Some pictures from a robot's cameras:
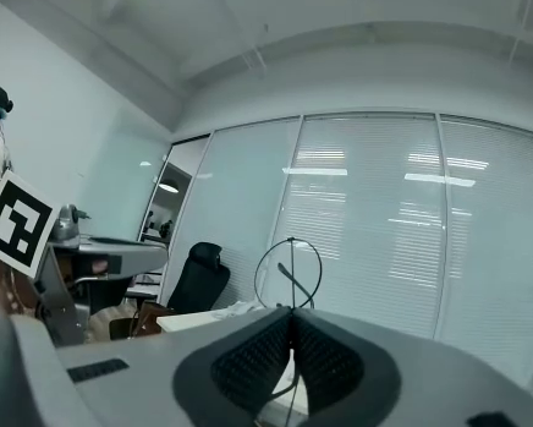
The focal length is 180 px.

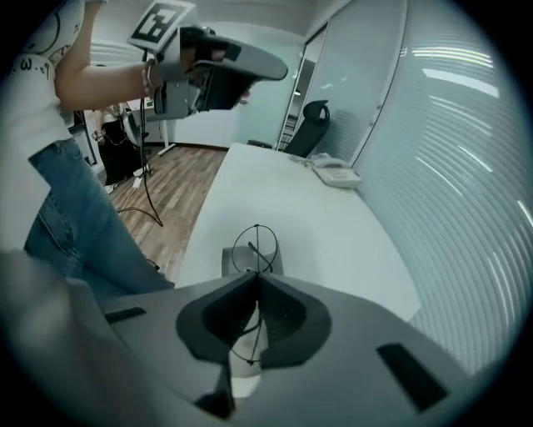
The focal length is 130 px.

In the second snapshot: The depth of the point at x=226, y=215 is 10.6 inches.
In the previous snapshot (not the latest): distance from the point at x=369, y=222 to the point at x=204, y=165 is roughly 69.0 inches
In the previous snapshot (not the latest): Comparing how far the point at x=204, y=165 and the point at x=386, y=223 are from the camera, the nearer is the point at x=386, y=223.
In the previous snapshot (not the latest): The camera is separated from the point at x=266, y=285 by 47.9 inches.
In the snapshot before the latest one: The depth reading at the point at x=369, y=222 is 40.0 inches.
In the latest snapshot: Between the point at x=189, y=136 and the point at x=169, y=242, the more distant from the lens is the point at x=189, y=136.
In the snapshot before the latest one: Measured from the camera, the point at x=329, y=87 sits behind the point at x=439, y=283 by 33.4 inches.
